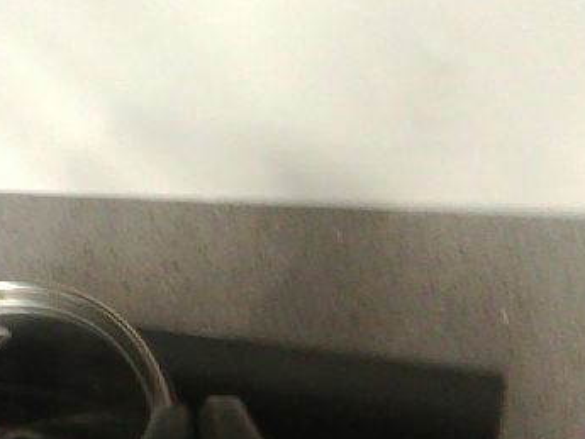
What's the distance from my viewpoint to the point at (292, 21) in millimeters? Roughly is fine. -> 432
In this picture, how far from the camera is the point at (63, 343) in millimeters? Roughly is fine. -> 298
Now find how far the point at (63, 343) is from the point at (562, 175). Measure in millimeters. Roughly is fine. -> 293
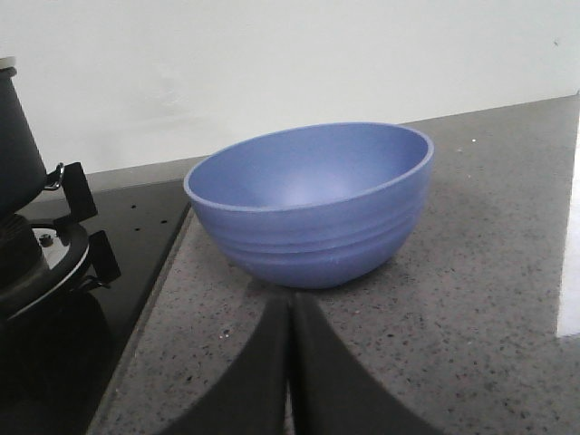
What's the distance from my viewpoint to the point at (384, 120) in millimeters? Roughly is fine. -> 596
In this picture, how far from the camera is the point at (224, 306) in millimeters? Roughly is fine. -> 270
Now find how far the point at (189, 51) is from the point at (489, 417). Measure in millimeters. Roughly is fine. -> 504
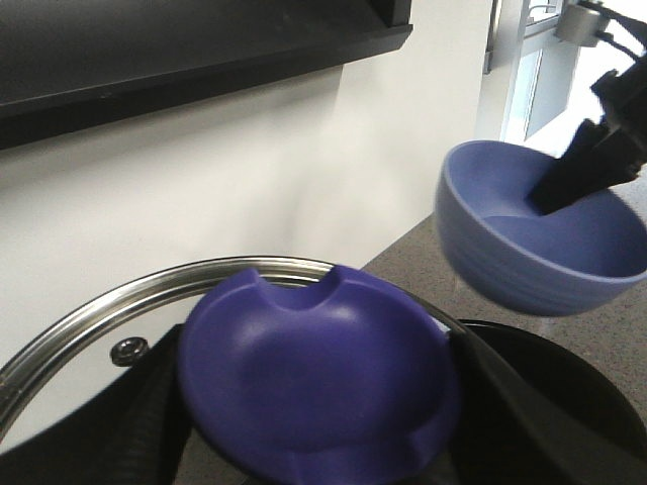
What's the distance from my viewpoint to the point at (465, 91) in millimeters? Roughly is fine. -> 779
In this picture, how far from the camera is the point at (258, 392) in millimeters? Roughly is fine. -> 94
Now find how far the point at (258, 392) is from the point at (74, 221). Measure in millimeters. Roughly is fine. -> 285
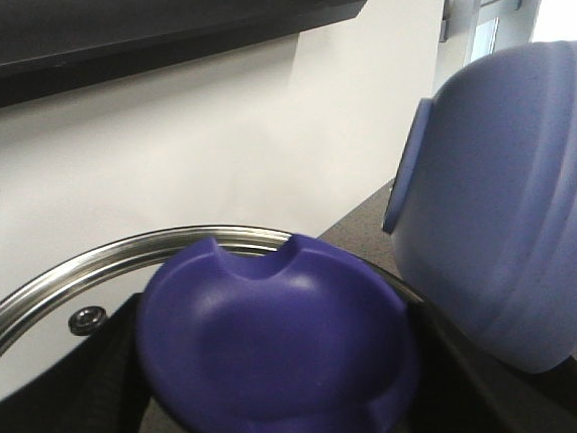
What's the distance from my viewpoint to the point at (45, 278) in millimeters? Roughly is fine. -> 155
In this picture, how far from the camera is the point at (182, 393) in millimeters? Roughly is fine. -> 88
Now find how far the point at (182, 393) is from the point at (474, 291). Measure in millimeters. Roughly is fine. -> 159
